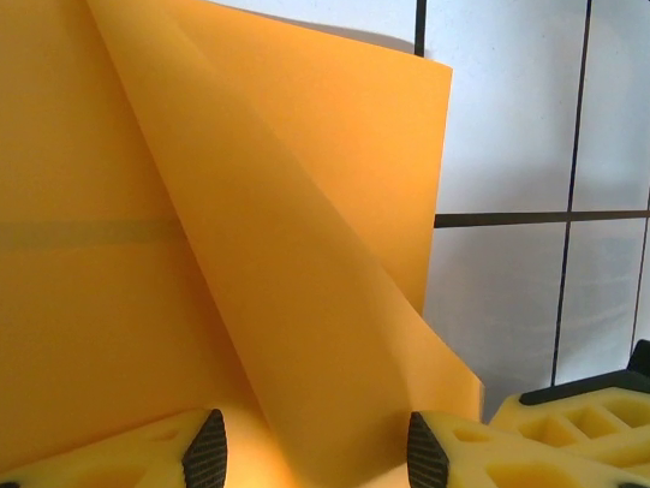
nearest pick (pixel 588,48, pixel 361,177) = pixel 361,177
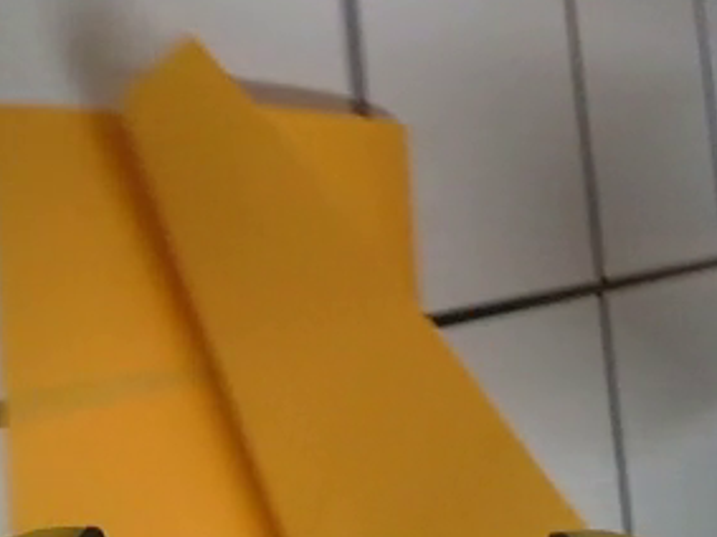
nearest pick (pixel 171,454, pixel 652,92) = pixel 171,454
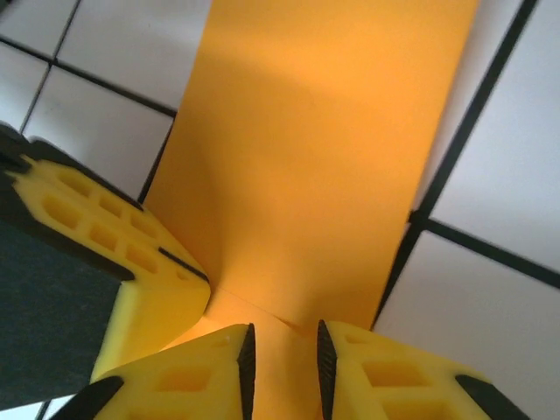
nearest pick (pixel 559,305, pixel 380,165) = pixel 559,305
